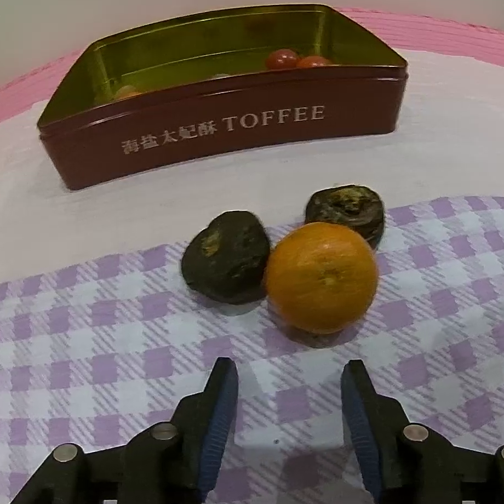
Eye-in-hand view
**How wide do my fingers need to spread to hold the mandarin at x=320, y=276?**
I'd say 4.0 centimetres.

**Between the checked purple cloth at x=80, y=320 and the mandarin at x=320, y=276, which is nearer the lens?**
The closer one is the mandarin.

